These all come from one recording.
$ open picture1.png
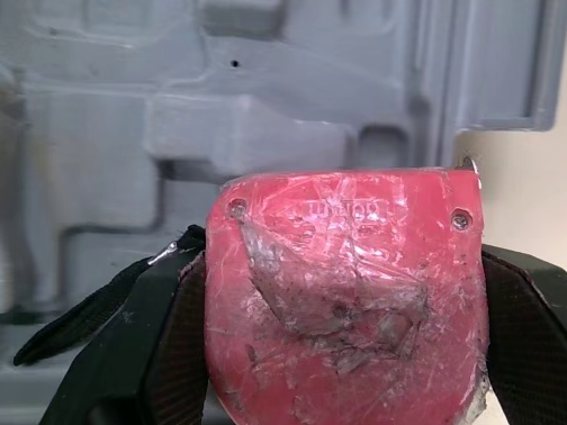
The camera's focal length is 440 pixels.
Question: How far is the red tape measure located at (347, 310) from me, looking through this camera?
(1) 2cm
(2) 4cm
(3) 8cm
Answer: 3

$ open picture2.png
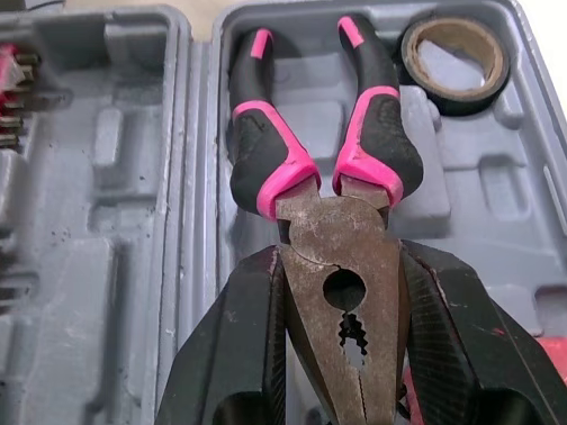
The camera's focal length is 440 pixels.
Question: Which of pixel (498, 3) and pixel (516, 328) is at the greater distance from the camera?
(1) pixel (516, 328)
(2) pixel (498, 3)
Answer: 2

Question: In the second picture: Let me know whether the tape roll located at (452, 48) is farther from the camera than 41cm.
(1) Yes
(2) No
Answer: 2

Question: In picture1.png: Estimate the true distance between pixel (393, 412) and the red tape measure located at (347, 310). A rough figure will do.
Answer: 2cm

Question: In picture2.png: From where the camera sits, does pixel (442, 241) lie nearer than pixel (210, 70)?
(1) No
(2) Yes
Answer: 2

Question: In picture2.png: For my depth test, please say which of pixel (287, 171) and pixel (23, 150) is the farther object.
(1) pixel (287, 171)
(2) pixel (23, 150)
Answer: 2

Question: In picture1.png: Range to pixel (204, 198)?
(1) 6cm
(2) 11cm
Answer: 2

